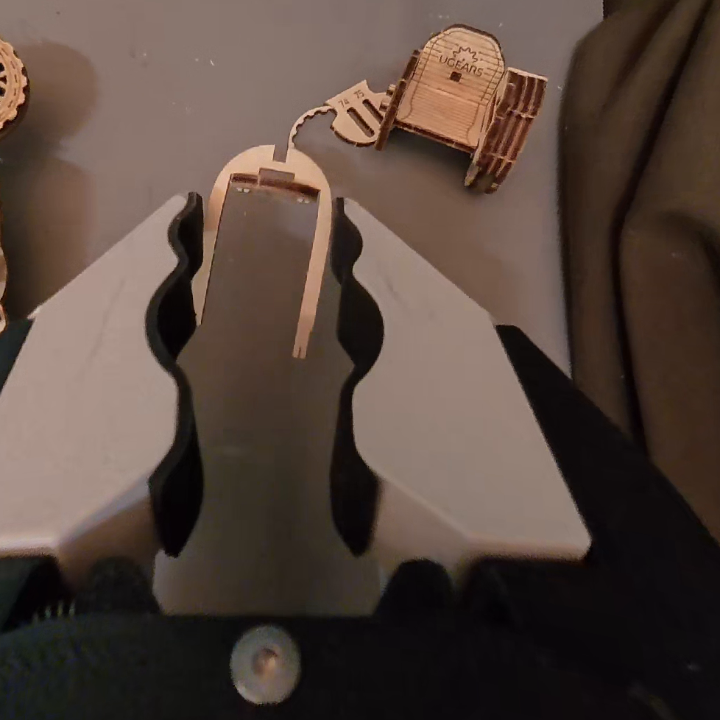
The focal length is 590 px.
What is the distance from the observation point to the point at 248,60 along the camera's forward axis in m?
0.192

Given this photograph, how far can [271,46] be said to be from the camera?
19.6cm

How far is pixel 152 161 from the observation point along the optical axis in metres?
0.173

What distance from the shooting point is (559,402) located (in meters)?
0.087

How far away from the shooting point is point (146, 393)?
0.261ft

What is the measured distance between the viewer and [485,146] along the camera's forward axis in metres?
0.179

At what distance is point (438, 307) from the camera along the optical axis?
3.95 inches

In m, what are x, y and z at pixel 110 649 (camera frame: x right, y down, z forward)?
(-0.022, 0.024, 0.053)

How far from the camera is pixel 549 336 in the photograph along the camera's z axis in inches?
8.33

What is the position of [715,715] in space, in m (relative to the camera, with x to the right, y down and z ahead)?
(0.029, 0.029, 0.062)

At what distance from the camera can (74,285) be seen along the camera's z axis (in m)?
0.095

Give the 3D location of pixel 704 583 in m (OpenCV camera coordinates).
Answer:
(0.034, 0.021, 0.071)
